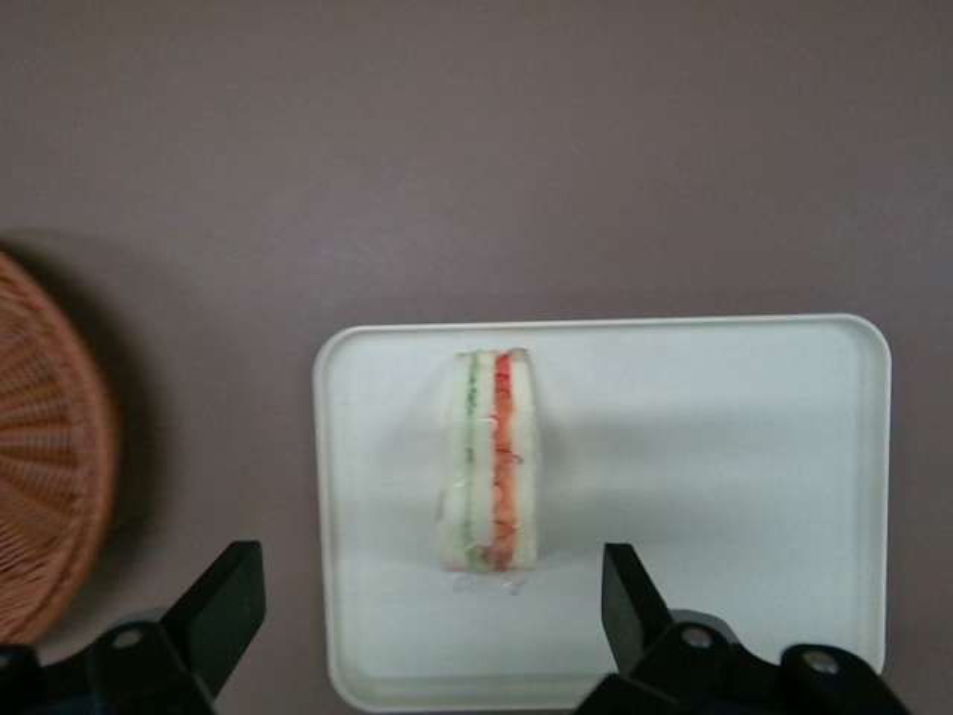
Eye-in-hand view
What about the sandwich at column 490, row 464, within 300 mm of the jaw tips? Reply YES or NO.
YES.
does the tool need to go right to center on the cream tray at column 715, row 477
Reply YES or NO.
YES.
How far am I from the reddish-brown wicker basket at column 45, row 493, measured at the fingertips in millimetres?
355
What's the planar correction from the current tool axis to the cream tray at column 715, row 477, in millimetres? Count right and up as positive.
174, -62
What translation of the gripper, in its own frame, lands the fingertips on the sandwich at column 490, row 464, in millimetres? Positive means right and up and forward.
19, -29, 157
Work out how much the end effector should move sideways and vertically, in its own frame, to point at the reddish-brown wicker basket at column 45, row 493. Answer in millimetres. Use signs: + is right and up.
-277, -69
